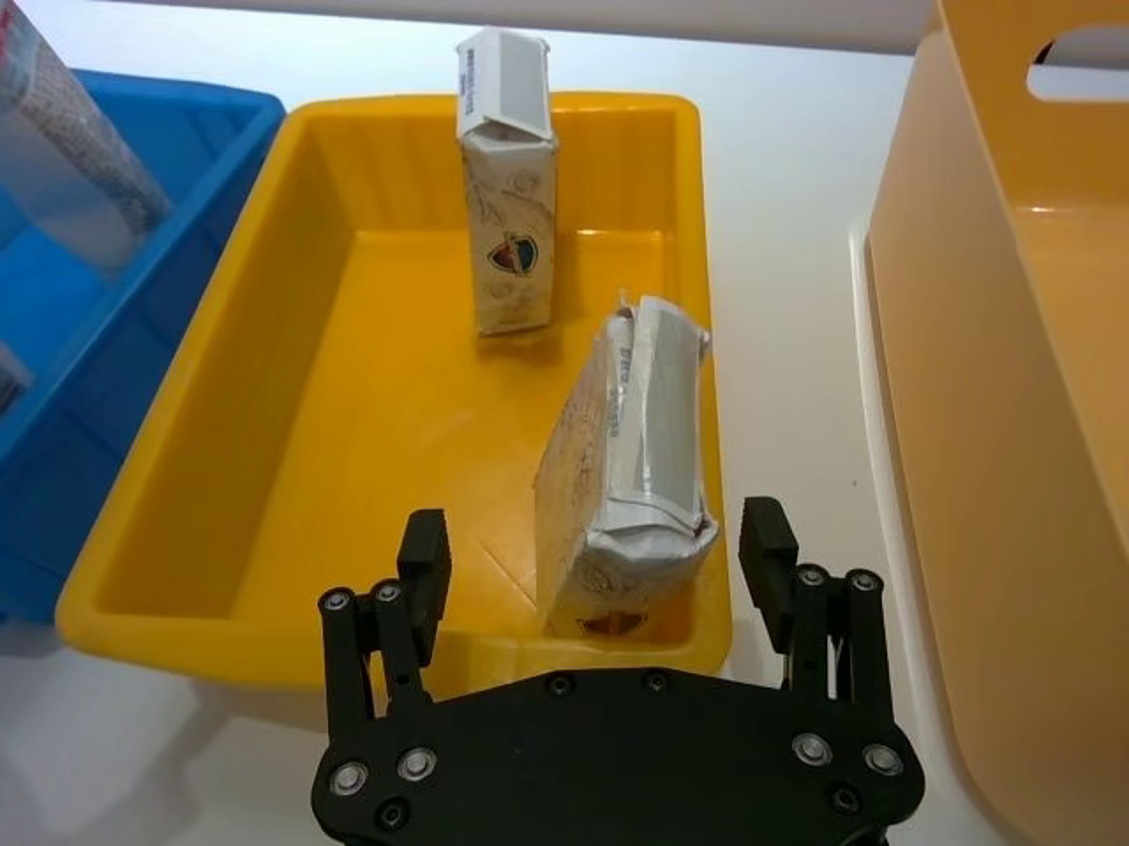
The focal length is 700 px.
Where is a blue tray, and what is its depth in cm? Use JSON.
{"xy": [96, 342], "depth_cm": 24.4}
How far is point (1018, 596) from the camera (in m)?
0.179
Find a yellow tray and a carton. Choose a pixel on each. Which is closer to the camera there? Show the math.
Yellow tray: at (336, 400), depth ≈ 31.0 cm
Carton: at (507, 140), depth ≈ 24.1 cm
Depths: 24.1 < 31.0
Closer: carton
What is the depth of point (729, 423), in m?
0.299
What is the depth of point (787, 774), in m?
0.101
